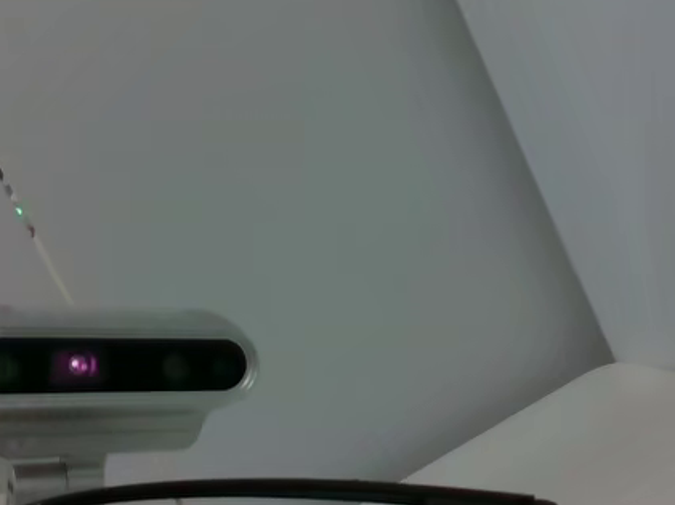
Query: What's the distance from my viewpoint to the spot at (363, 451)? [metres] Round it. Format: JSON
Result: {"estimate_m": 0.79}
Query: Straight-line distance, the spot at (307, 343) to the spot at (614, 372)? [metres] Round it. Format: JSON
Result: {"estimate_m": 0.27}
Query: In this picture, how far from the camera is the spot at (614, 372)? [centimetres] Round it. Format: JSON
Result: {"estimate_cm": 84}
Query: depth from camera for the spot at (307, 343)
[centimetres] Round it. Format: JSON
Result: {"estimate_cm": 77}
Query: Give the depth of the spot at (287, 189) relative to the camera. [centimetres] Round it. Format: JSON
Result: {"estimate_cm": 77}
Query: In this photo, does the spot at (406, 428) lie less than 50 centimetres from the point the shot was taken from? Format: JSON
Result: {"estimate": false}
